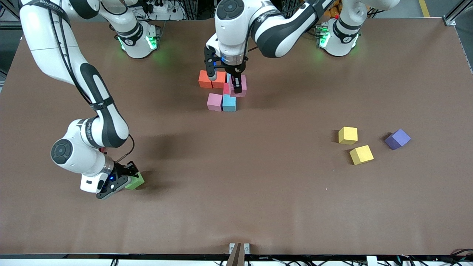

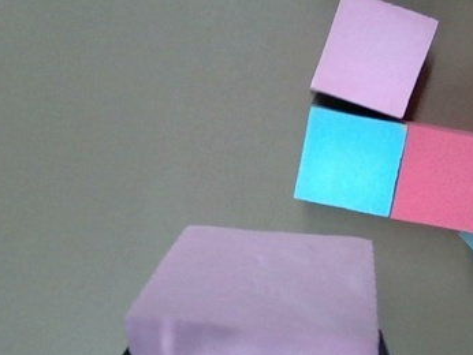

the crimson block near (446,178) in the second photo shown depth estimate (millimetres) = 313
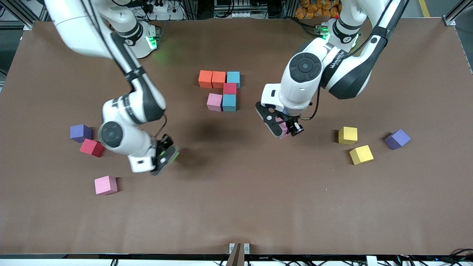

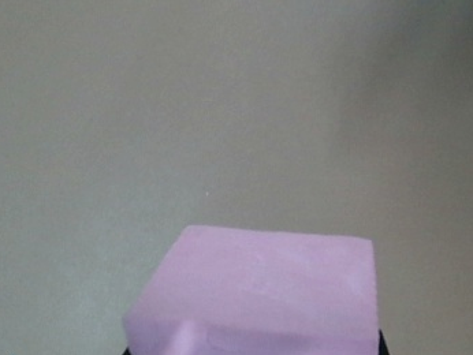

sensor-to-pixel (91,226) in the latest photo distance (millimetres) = 419
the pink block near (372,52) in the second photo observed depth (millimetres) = 309
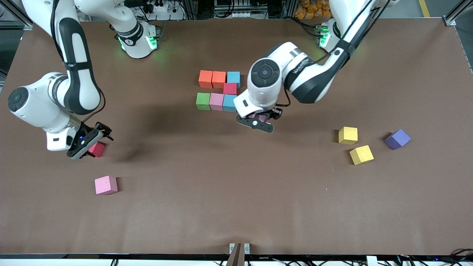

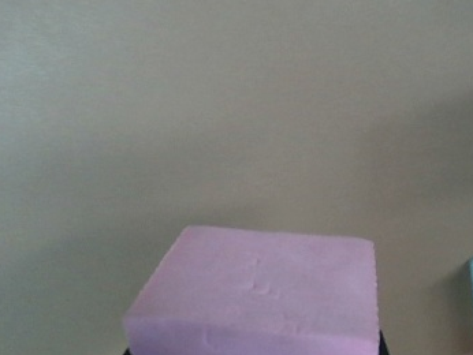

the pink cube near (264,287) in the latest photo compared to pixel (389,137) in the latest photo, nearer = pink cube near (264,287) in the latest photo
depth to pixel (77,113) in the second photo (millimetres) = 399
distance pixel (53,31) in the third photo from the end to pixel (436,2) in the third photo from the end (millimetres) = 272
